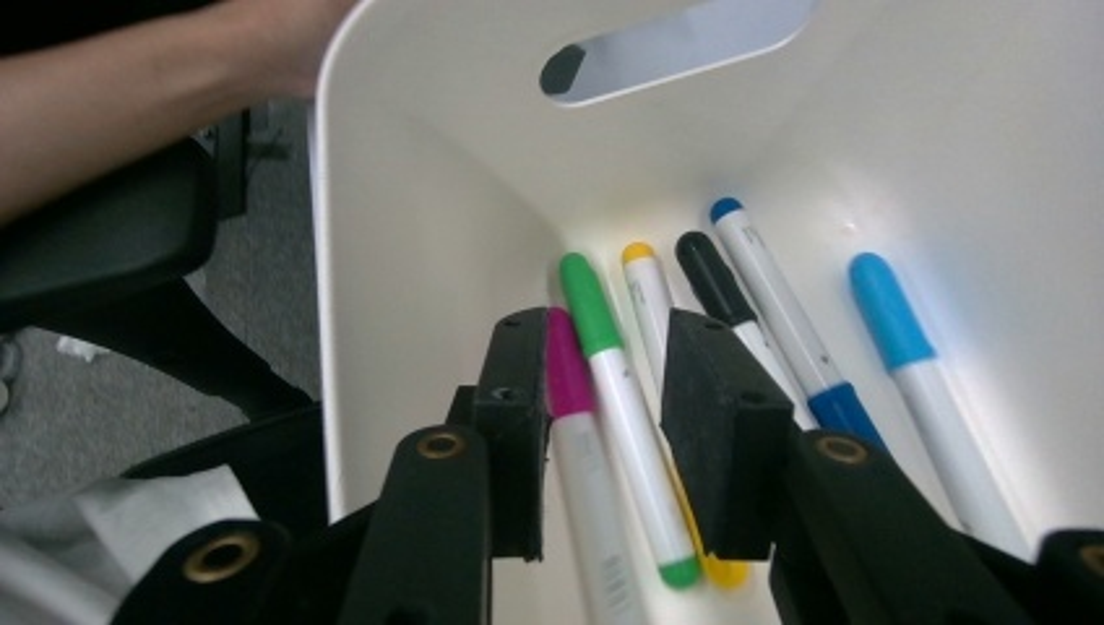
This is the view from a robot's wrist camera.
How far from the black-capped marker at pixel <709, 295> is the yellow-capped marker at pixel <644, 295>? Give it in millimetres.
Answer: 27 millimetres
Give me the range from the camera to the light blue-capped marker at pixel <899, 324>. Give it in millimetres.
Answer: 208 millimetres
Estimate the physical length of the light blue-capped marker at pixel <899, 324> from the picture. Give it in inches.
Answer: 1.8 inches
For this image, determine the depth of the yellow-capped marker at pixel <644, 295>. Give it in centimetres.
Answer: 23.7 centimetres
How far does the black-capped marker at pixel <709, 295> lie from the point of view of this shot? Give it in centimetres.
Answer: 22.6 centimetres
